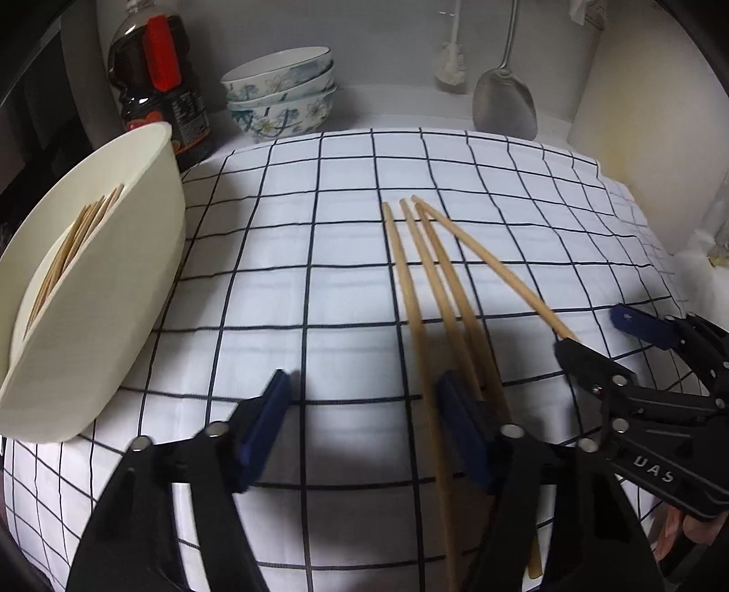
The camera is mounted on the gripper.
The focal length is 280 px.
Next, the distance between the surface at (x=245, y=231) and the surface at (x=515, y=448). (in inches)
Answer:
7.6 in
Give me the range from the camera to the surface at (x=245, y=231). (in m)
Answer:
0.177 m
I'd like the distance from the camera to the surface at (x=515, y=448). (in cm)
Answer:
6.4 cm
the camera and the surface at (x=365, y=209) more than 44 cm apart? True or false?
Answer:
false
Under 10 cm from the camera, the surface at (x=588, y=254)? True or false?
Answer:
false
